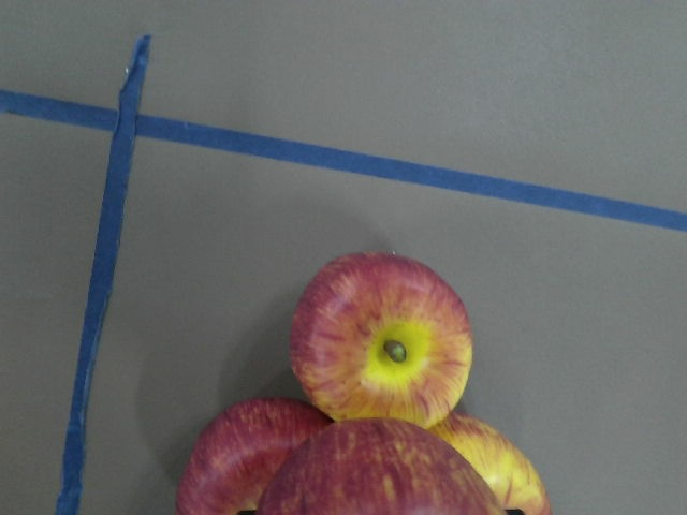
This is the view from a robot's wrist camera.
what is distance between the point at (381, 338) and the held apple at (377, 467)
[mm] No need to be exact. Answer in a sentence.
The distance is about 56 mm.
how far away is the spot at pixel (342, 211) from the spot at pixel (37, 284)
[mm] No need to be exact. Tell me briefly.
137 mm
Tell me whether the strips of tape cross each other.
Yes, the two strips cross near the upper left.
Estimate depth: the spot at pixel (434, 96). [mm] No need to be exact. Answer in a sentence.
It's 236 mm away.
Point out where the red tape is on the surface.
The tape is blue, not red, with one strip running across the upper part of the view and another down the left side.
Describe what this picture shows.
Several red and yellow apples are clustered at the bottom of the view on a gray surface marked with crossing strips of blue tape.
